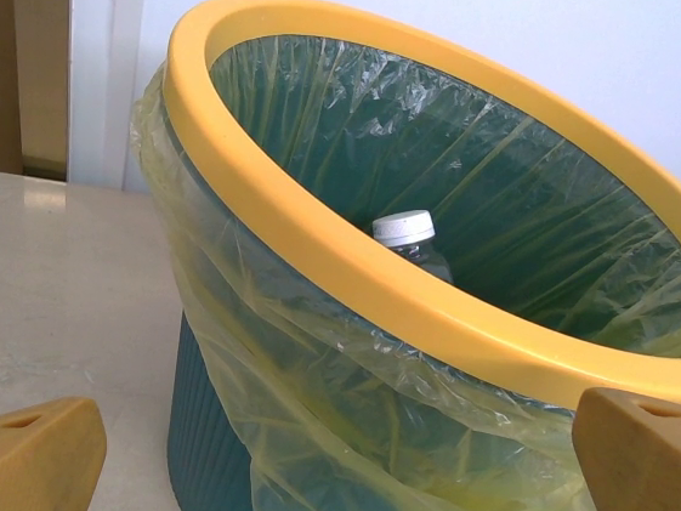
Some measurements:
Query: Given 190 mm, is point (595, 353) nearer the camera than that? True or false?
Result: True.
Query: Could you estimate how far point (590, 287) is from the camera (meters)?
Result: ~0.278 m.
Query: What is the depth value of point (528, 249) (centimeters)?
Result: ~32.2 cm.
